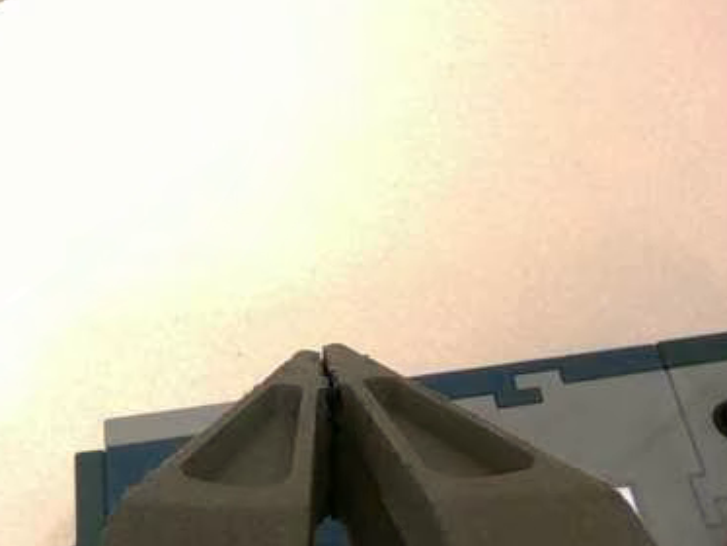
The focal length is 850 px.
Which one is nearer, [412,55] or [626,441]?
[626,441]

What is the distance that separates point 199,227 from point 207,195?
19mm

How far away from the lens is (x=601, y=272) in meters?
0.43

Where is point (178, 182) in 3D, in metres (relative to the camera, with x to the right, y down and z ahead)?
(-0.099, -0.049, 0.443)

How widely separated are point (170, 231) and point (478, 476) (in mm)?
359

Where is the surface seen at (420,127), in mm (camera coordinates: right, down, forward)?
(30, -80, 466)

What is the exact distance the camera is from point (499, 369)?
1.021 ft

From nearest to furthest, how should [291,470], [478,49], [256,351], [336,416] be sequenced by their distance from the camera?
1. [291,470]
2. [336,416]
3. [256,351]
4. [478,49]

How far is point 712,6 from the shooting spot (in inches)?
20.26

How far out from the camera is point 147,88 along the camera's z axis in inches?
18.53

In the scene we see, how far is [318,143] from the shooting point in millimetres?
458

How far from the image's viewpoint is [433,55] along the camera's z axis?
490mm

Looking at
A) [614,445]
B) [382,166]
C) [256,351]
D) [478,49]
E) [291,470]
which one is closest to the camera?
[291,470]

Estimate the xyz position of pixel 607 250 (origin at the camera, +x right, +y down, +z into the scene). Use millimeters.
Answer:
(120, -12, 437)

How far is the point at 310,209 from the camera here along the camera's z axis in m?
0.44

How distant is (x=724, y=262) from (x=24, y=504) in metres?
0.35

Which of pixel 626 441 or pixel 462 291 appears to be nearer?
pixel 626 441

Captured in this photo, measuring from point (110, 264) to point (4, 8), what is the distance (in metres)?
0.20

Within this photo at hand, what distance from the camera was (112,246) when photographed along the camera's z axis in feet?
1.39

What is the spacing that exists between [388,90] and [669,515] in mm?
273

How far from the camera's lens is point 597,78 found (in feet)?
1.59

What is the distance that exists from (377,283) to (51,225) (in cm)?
17.2

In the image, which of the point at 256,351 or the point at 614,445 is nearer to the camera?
the point at 614,445
